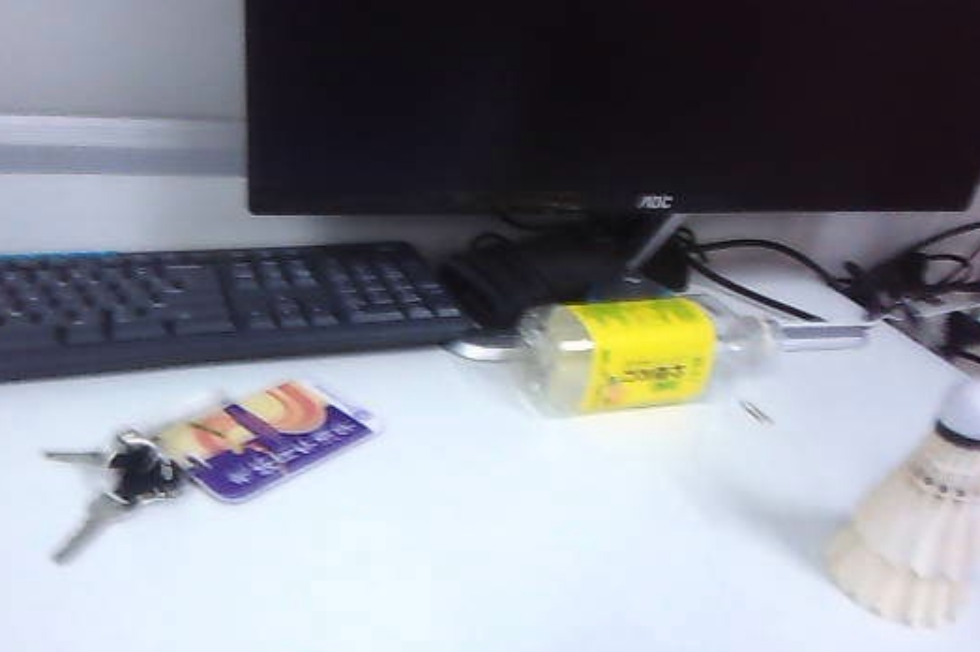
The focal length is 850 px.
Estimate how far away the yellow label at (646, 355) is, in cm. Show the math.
Actual size ≈ 6.4 cm
Opposite edges: (641, 299), (651, 404)
Size in pixels = sqrt((651 - 641)^2 + (404 - 299)^2) = 105 px
Distance = focal length * actual size / size in pixels = 850 * 6.4 / 105 = 51.8 cm
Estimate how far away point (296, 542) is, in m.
0.394
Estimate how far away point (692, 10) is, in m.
0.517
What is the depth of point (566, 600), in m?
0.380
